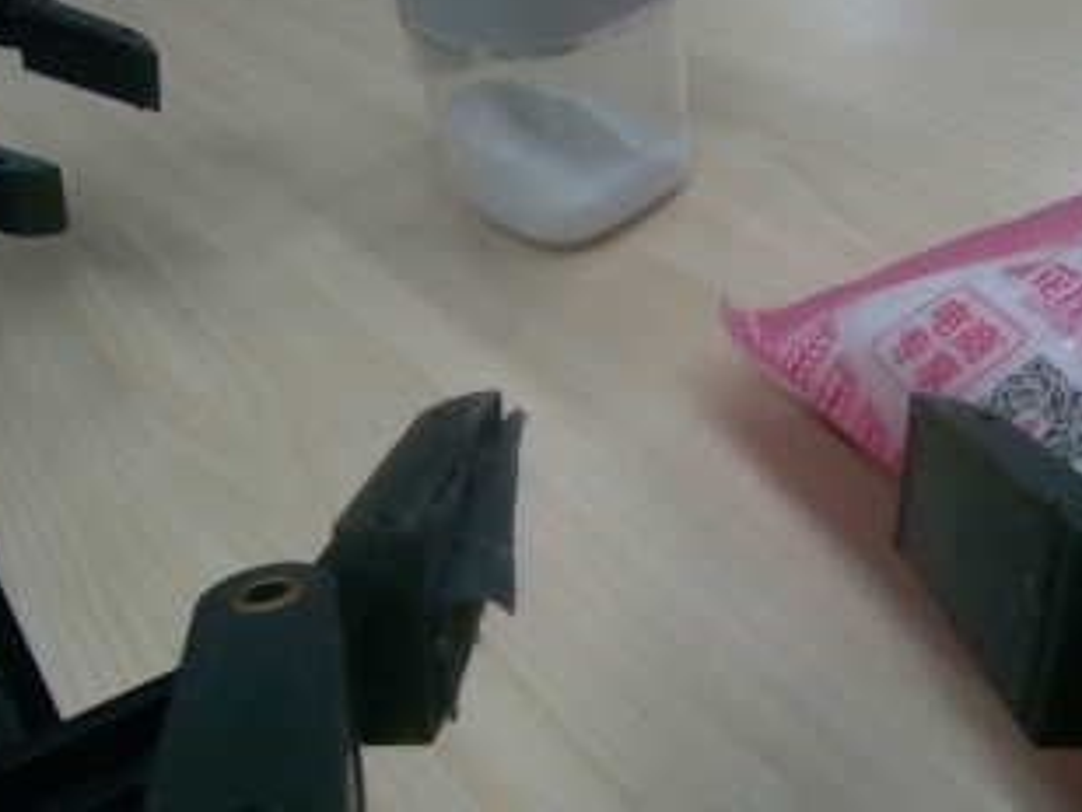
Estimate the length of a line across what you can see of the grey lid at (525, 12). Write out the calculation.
True size: about 6.3 cm
Edges: (404, 12), (635, 12)
Size in the image = 635 - 404 = 231 px
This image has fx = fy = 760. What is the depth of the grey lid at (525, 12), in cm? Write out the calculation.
Depth = focal length * true size / size in the image = 760 * 6.3 / 231 = 20.7 cm
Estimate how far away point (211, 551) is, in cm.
18.7
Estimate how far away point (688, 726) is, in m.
0.150
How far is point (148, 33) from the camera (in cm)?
40.4
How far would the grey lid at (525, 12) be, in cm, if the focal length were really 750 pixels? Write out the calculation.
Depth = focal length * true size / size in the image = 750 * 6.3 / 231 = 20.5 cm
